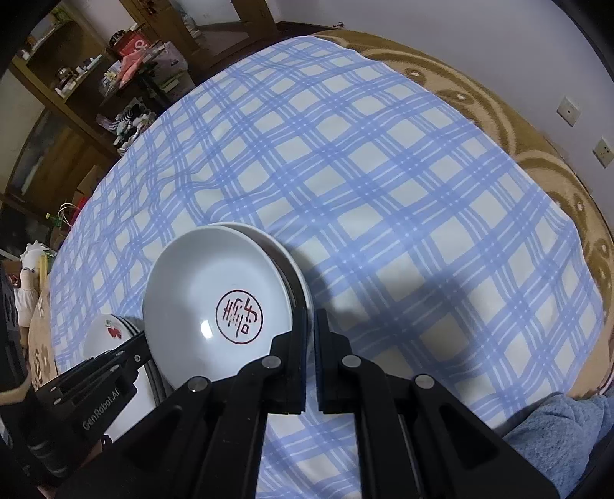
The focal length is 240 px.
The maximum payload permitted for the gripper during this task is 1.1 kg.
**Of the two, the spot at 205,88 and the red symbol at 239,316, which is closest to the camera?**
The red symbol at 239,316.

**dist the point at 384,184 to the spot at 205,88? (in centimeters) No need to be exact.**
37 centimetres.

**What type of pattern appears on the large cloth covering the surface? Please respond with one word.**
Plaid

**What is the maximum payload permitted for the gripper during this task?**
The maximum permitted payload is 1.1 kg.

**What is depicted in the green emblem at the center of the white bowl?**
The emblem is red rather than green, and it shows a character-like design inside a circle.

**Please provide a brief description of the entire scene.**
A black gripper is positioned over white dishware resting on a cloth-covered surface. Various household items and wooden furniture are visible in the upper left, while a pale wall with outlets is on the right. A bluish fabric item lies in the lower right corner.

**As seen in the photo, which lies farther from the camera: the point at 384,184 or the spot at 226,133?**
The spot at 226,133.

